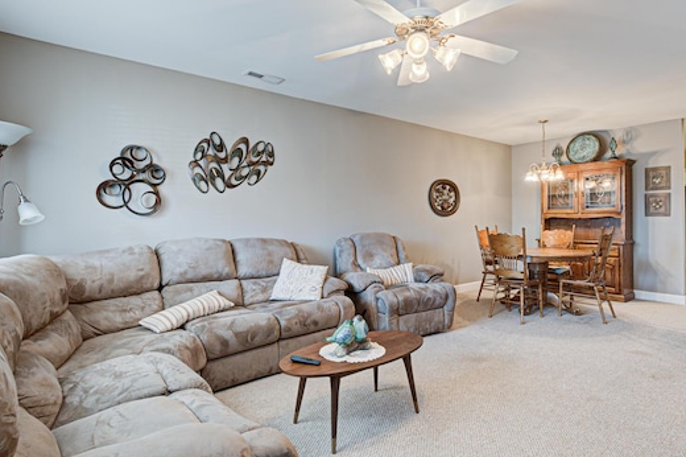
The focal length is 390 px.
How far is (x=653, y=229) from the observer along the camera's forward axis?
17.9 feet

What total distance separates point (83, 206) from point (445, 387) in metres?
3.10

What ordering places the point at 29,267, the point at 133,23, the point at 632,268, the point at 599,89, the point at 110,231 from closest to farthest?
1. the point at 29,267
2. the point at 133,23
3. the point at 110,231
4. the point at 599,89
5. the point at 632,268

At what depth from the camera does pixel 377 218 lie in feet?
16.8

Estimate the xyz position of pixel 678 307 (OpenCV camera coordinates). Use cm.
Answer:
(433, 100, 507)

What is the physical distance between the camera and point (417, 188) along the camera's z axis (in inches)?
220

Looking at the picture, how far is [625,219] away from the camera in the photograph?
5494 mm

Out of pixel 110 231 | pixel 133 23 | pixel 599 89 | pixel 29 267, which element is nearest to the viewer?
pixel 29 267

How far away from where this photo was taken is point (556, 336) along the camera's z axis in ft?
13.1

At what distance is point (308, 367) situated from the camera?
7.11 ft

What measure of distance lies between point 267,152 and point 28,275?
7.86ft

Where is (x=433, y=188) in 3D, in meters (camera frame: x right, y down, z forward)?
(1.34, -0.60, 5.77)

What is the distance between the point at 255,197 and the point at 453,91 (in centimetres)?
234

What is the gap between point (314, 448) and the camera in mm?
2154

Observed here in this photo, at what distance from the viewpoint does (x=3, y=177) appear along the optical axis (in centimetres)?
287

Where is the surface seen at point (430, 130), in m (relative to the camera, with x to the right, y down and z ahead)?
(1.30, -1.46, 5.73)

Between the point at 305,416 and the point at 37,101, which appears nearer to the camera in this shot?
the point at 305,416

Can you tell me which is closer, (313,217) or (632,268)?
(313,217)

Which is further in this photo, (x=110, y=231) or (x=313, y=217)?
(x=313, y=217)

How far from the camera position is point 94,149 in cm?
320

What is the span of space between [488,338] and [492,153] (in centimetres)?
383

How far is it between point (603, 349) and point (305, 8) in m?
3.74

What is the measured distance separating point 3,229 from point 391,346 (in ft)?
9.41
